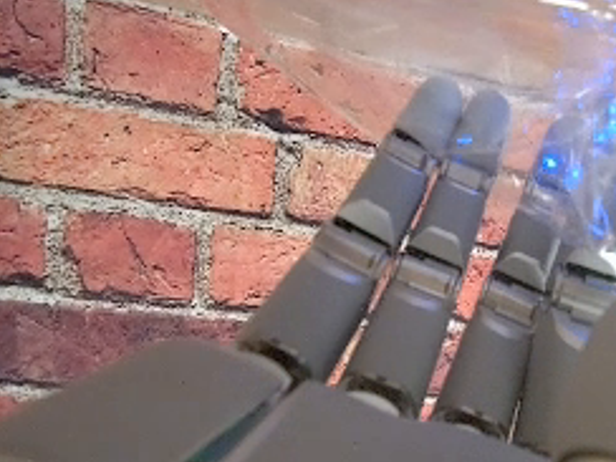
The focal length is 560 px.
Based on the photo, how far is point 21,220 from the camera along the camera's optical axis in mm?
502

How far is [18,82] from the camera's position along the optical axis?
495mm

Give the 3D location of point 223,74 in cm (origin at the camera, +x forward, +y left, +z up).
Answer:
(49.3, 5.5, 10.9)

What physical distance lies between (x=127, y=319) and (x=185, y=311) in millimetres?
40

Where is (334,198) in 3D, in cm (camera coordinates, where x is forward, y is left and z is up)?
(50.1, -2.6, 2.5)

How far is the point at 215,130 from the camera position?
0.50 meters

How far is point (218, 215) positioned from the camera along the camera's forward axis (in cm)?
50.2

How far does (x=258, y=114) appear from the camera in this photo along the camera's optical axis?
49.5cm

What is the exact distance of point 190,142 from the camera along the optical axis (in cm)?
49.7

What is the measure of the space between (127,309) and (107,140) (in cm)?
11.8

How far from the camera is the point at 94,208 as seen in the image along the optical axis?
0.50 meters

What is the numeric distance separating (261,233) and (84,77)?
0.15m

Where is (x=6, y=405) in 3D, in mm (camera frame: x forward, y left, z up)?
(517, 209, -124)

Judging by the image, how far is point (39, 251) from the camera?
0.50 meters

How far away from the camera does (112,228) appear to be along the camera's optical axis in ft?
1.65
